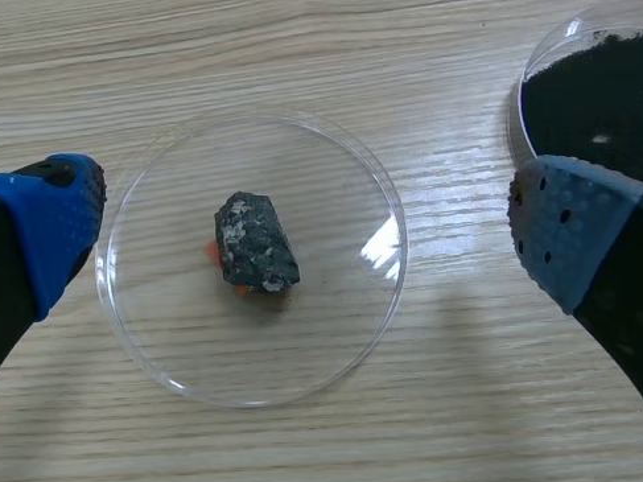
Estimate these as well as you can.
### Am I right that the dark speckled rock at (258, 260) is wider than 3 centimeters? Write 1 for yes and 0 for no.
0

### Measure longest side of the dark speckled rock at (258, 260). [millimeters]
29 millimeters, roughly.

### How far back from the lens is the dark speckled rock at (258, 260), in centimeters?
14.1 centimeters or so.

